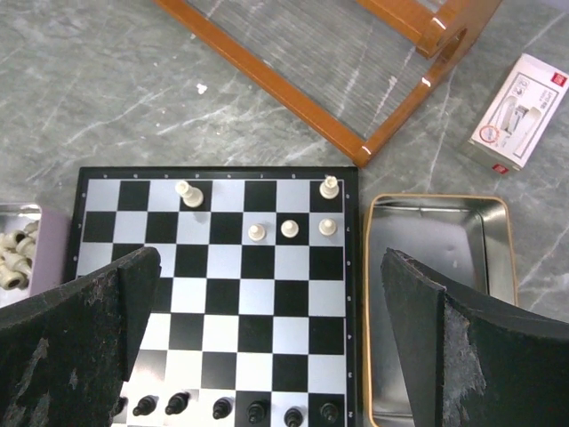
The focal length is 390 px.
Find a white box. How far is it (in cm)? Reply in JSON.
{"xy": [503, 140], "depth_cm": 35.3}
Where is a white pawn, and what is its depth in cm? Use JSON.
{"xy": [189, 193], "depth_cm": 34.7}
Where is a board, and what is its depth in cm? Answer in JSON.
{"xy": [252, 337], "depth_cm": 34.4}
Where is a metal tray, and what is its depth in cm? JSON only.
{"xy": [448, 229], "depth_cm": 36.9}
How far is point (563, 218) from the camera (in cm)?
36.8
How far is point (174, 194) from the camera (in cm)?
37.9
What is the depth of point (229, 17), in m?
0.44
